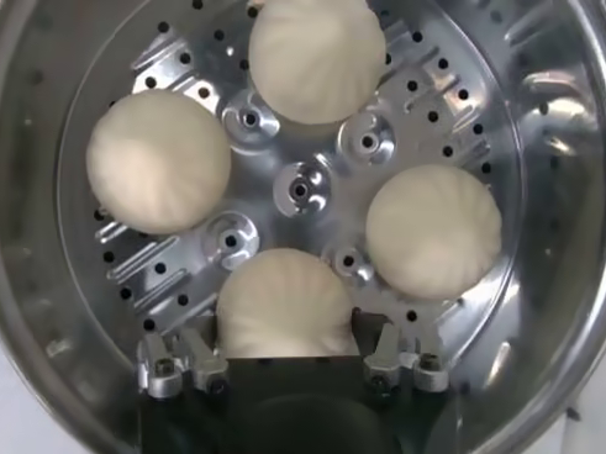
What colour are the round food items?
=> The round food items are off-white.
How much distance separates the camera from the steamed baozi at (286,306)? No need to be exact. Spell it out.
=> Two hundred twenty-five millimetres.
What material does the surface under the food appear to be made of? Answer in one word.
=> Metal
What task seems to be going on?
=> The gripper seems to be picking up or placing a round, pleated bun.
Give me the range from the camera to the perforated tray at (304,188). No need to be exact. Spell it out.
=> Two hundred forty-seven millimetres.
